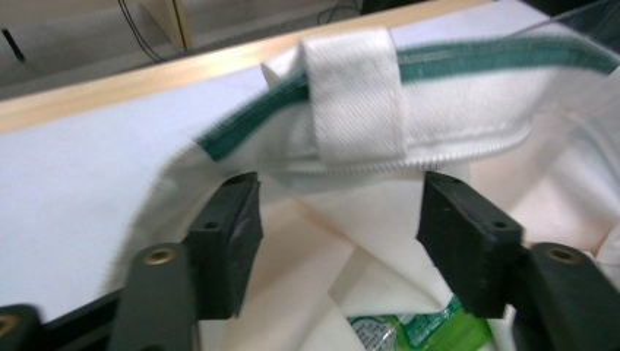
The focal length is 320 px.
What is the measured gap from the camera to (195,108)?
31.0 cm

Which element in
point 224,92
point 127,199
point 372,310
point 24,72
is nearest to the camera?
point 372,310

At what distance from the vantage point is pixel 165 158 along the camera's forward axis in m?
0.273

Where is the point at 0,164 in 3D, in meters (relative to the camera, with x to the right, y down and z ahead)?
(-0.249, -0.009, 0.254)

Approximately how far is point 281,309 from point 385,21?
1.358ft

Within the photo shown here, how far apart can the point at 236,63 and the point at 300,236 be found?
9.72 inches

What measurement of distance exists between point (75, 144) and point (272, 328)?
232 mm

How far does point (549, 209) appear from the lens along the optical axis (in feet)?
0.802

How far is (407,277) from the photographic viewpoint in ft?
0.658

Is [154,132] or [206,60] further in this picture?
[206,60]

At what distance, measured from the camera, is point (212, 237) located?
7.0cm

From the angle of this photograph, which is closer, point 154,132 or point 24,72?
point 154,132

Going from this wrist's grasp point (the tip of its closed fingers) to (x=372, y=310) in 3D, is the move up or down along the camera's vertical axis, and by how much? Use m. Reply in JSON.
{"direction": "down", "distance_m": 0.074}

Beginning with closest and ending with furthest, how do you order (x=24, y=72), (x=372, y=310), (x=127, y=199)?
(x=372, y=310) < (x=127, y=199) < (x=24, y=72)

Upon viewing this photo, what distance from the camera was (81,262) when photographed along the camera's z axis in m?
0.217

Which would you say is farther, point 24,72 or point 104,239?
point 24,72

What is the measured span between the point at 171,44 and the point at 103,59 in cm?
28.0

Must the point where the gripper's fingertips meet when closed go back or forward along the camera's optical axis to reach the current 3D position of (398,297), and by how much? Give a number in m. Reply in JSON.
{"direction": "forward", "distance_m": 0.083}

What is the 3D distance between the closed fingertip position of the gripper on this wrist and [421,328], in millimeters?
133

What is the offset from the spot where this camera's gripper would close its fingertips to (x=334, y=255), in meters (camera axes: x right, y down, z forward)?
(0.006, 0.046, 0.100)

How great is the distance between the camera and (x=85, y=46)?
52.65 inches

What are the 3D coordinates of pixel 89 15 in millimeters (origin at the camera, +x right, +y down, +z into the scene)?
(-1022, -745, 1460)

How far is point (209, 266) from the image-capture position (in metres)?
0.069

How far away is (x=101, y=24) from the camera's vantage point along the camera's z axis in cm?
143.1

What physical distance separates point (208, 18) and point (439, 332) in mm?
1702

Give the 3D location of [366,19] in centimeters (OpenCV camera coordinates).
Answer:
(7.9, -22.1, 44.7)
